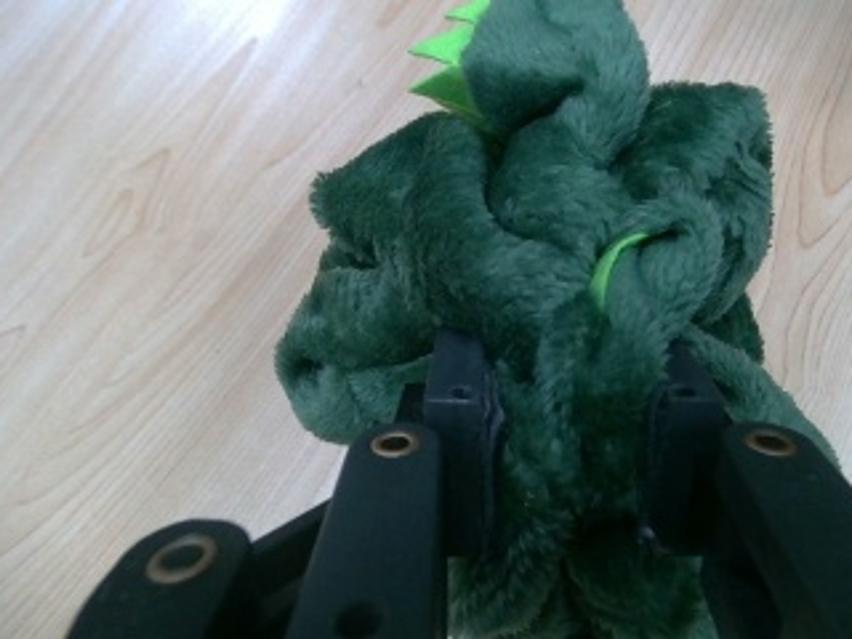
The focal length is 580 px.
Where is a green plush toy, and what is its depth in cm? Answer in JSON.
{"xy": [547, 222], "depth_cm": 8.0}
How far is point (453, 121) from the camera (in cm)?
9.5
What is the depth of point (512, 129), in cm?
9.0
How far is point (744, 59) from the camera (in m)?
0.27
